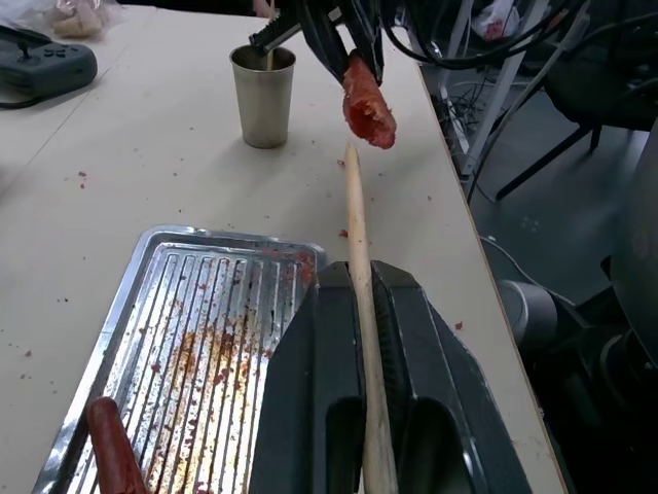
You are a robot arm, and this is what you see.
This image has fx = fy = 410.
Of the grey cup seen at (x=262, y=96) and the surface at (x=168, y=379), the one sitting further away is the grey cup seen at (x=262, y=96).
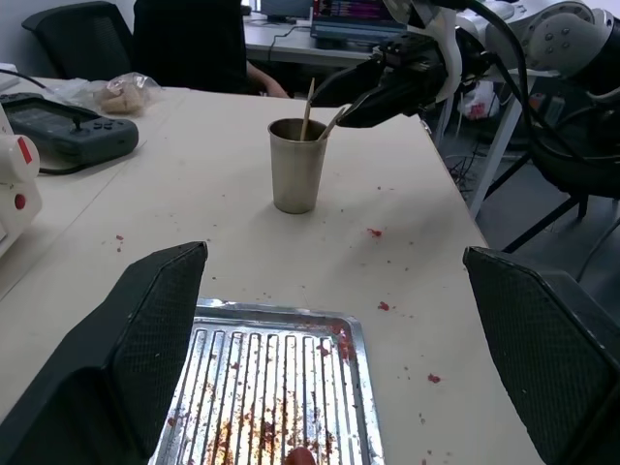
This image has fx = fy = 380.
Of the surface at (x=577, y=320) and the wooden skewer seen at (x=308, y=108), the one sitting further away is the wooden skewer seen at (x=308, y=108).
